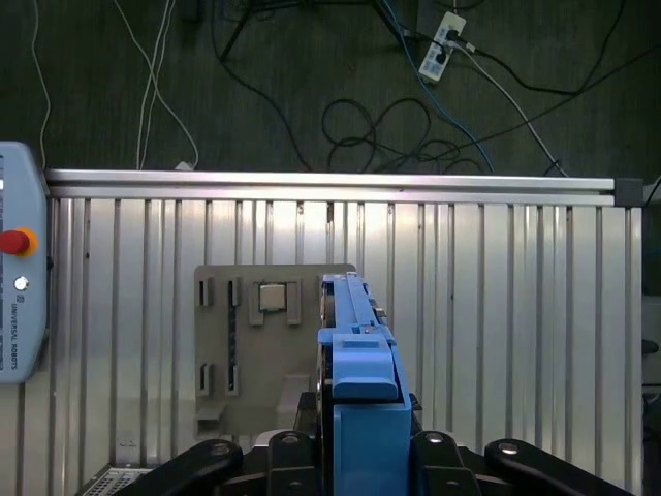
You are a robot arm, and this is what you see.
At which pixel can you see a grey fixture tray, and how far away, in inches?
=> (223, 350), 20.6 in
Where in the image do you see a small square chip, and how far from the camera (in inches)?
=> (272, 298), 20.4 in
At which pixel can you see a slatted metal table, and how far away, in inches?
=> (496, 310), 21.3 in
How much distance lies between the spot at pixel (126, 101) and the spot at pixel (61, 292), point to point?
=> 42.8 in
